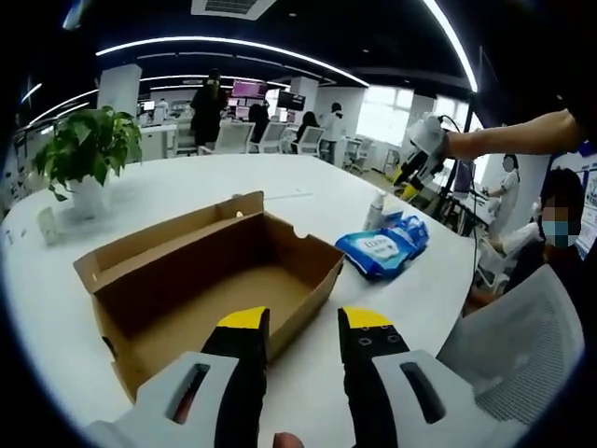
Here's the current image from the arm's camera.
**Which is further off, the large round white desk @ (280,196) or pixel (403,136)? Reply in plain English.**
Seen from the camera, of the large round white desk @ (280,196) and pixel (403,136) the further one is pixel (403,136).

**I want to know how far the brown cardboard shoe box @ (209,289) is from the camera. Reply in plain English.**
From where the picture was taken, the brown cardboard shoe box @ (209,289) is about 0.26 m away.

**What's the depth to pixel (364,320)? Reply in plain English.**
In camera coordinates, pixel (364,320) has a depth of 0.09 m.

**Is the distance from the camera to pixel (330,144) smaller than the distance from the camera to pixel (385,119)?**
Yes

**How far into the scene is pixel (295,262), counting from the camera? Reply in plain English.**
The camera's distance to pixel (295,262) comes out to 0.31 m.

**closer to camera: pixel (335,61) or pixel (378,111)? Reply in plain English.**
Looking at pixel (335,61) and pixel (378,111), the camera sits closer to pixel (335,61).

**What's the spatial distance between the brown cardboard shoe box @ (209,289) and pixel (330,144)? Reply in plain English.**
The straight-line distance between the brown cardboard shoe box @ (209,289) and pixel (330,144) is 3.77 m.

